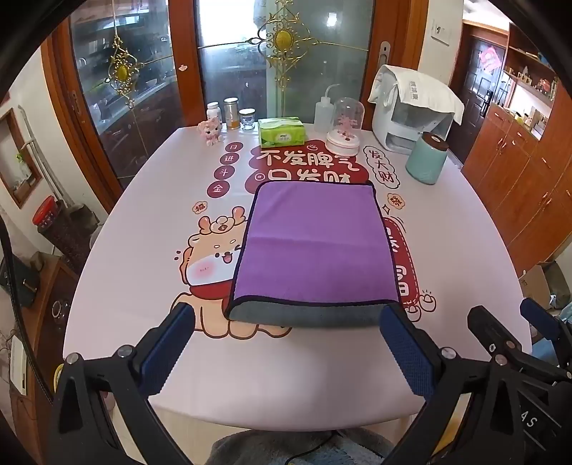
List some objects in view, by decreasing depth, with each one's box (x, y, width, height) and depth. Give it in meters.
1. small jar: [224, 97, 16, 33], 0.672 m
2. small jar: [239, 108, 16, 22], 0.664 m
3. white bottle: [206, 102, 16, 21], 0.645 m
4. white bottle: [314, 84, 26, 49], 0.628 m
5. pink figurine: [198, 117, 25, 29], 0.598 m
6. green tissue pack: [258, 117, 48, 31], 0.582 m
7. pink figurine: [337, 116, 20, 25], 0.552 m
8. teal canister: [405, 132, 44, 53], 0.504 m
9. white plastic appliance: [369, 65, 95, 90], 0.462 m
10. white cloth: [368, 65, 96, 60], 0.441 m
11. purple towel: [226, 181, 173, 146], 0.395 m

